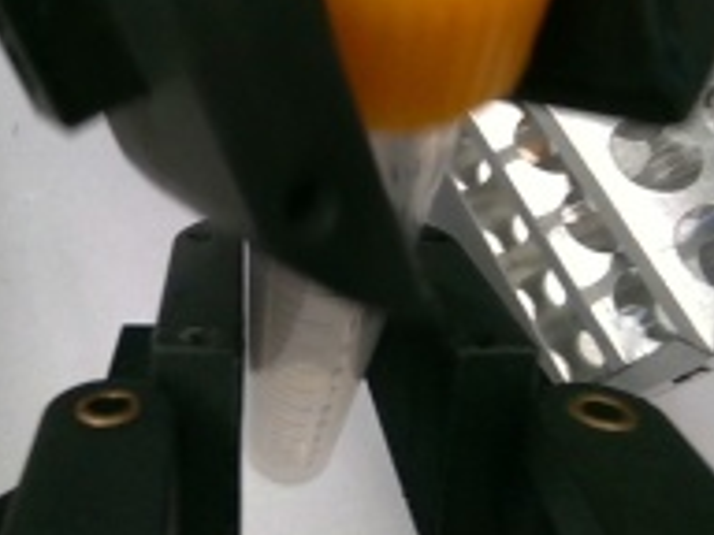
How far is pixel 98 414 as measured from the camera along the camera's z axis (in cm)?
6.6

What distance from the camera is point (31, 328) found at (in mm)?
223

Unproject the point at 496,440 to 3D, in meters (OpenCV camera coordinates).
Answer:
(0.012, 0.015, 0.076)

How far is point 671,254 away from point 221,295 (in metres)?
0.117

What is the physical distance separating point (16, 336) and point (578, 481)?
194 millimetres

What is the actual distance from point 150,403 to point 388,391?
1.24 inches

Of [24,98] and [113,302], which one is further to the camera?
[24,98]

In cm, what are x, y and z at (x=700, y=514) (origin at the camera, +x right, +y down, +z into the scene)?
(2.3, 1.7, 6.0)

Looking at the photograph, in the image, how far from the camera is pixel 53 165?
0.793 feet

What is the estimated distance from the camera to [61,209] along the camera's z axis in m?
0.237

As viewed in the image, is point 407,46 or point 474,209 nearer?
point 407,46

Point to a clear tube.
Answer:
(314, 391)

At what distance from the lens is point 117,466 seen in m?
0.060

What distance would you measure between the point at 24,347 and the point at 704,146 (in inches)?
6.98

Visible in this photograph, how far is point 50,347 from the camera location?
0.725ft

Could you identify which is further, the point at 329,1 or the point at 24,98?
the point at 24,98

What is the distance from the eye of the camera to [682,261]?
170mm

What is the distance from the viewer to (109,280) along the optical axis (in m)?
0.231
